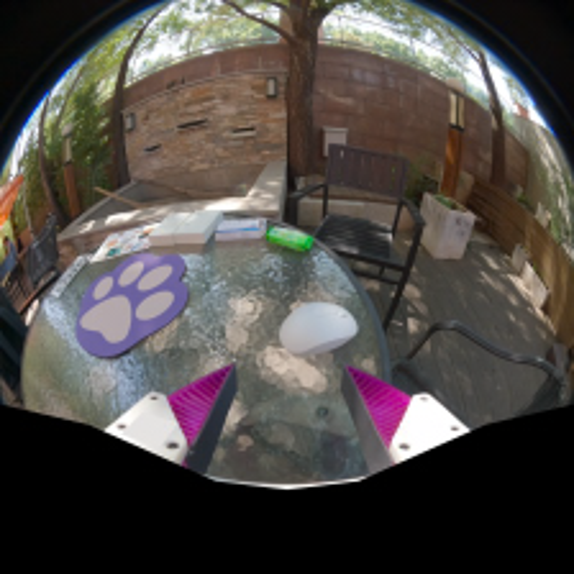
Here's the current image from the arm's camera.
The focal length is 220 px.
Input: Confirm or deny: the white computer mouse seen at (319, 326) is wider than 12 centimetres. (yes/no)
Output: no
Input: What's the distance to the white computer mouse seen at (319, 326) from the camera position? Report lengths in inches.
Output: 9.5
